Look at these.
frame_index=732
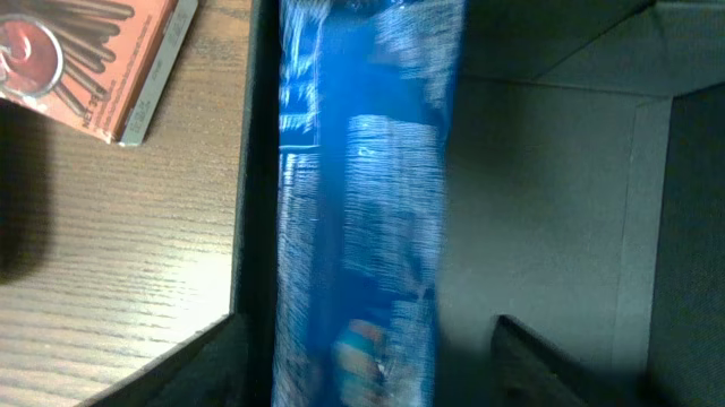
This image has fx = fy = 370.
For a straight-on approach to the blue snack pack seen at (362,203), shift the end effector 0.0 cm right and 3.8 cm up.
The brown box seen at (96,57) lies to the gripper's left.
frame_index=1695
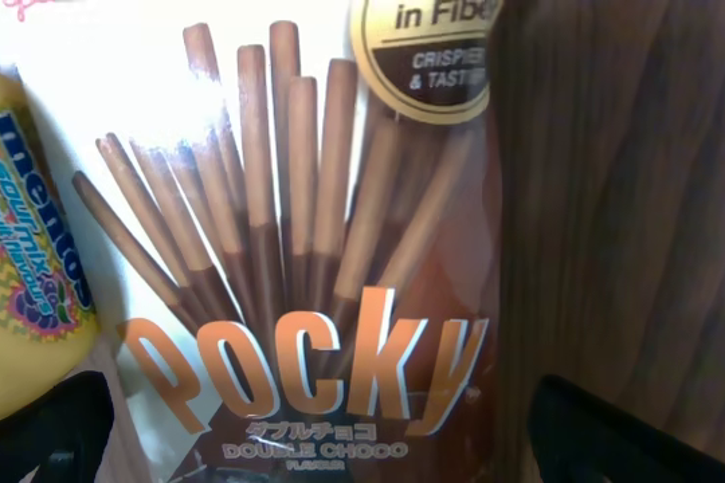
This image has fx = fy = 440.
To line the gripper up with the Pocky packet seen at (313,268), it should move 0.1 cm right and 4.0 cm up.
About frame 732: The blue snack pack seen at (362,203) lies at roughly 7.7 cm from the camera.
